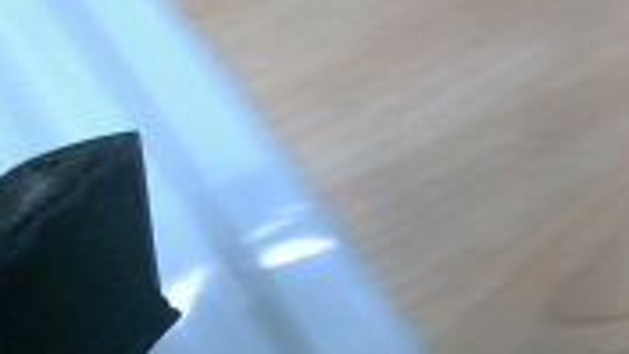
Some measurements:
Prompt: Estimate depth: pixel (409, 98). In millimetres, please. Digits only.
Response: 172

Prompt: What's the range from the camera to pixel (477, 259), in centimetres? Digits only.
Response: 15.4

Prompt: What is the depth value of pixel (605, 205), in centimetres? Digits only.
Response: 15.5

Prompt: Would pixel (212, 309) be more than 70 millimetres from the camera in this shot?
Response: Yes.

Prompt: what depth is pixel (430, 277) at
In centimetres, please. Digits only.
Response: 15.4

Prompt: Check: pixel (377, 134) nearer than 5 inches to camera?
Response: No.

